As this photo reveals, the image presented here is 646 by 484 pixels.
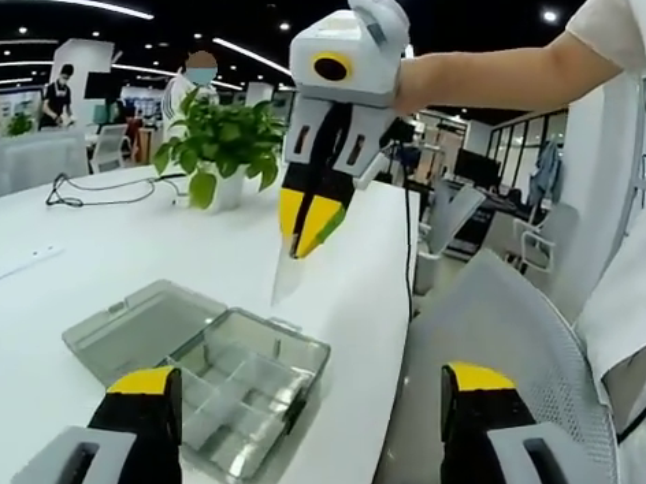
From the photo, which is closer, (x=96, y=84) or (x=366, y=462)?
(x=366, y=462)

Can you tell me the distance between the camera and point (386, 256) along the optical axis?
63.8cm

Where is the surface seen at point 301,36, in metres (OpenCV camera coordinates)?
(-0.012, -0.133, 0.152)

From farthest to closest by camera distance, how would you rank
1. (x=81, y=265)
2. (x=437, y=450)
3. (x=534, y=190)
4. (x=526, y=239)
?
(x=534, y=190) → (x=526, y=239) → (x=81, y=265) → (x=437, y=450)

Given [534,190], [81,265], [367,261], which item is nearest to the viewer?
[81,265]

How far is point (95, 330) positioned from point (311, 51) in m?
0.320

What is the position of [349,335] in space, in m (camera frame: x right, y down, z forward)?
(0.035, 0.121, 0.360)

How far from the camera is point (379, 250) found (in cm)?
66.4

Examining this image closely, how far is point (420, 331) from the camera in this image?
37.0cm

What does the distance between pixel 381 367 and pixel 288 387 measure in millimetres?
116

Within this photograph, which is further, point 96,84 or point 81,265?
point 96,84

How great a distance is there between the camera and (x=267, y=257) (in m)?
0.519

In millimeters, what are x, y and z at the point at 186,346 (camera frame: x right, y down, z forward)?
(-123, 96, 230)

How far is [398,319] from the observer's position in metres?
0.415

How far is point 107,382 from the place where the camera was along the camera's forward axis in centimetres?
16.8

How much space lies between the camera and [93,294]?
300 mm

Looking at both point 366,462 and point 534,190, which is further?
point 534,190

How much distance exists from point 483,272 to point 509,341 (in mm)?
118

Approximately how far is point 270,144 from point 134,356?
0.567m

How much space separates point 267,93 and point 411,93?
584.5 cm

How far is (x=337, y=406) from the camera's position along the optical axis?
0.816 ft

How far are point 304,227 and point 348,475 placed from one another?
0.671 feet

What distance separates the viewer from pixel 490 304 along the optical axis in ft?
0.915
